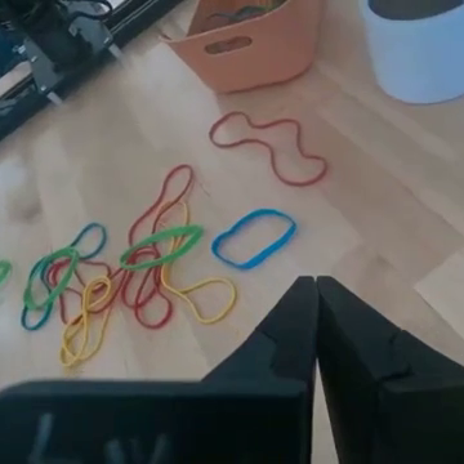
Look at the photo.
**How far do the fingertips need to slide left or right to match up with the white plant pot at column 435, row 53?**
right: 4 inches

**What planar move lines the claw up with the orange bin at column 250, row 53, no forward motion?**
left: 1 inch, up: 3 inches

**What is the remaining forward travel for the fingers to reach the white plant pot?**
9 inches

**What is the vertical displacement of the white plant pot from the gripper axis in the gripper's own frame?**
up: 3 inches

